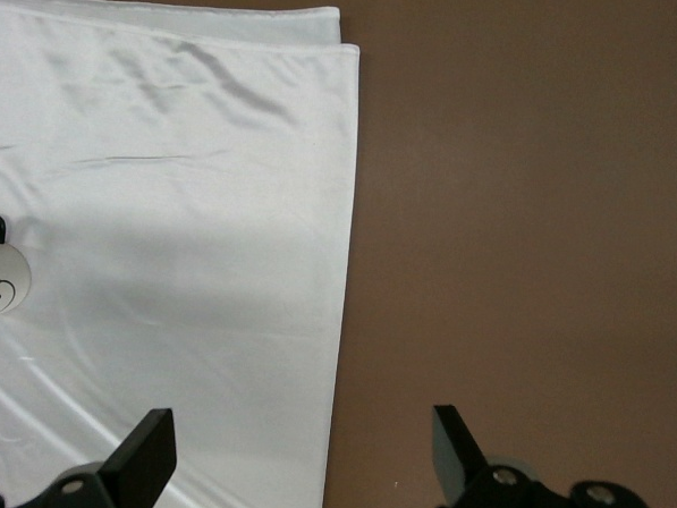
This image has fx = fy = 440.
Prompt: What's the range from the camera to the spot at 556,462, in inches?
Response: 22.3in

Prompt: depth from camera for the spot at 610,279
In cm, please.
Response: 53.9cm

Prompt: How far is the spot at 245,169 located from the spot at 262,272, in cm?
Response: 12.2cm

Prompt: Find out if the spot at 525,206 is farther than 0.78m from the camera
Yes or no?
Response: No

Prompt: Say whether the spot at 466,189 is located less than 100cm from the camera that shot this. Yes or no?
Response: Yes

